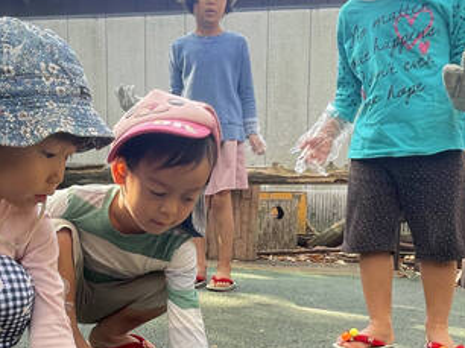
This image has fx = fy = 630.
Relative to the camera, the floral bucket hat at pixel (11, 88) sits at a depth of 738 millimetres.
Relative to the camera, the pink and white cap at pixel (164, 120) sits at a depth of 867 millimetres.
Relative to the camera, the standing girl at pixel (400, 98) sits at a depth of 1228 millimetres.
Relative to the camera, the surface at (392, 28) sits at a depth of 1239 millimetres.
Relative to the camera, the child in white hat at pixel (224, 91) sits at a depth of 1947 millimetres.
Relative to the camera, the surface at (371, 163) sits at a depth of 1276 millimetres.
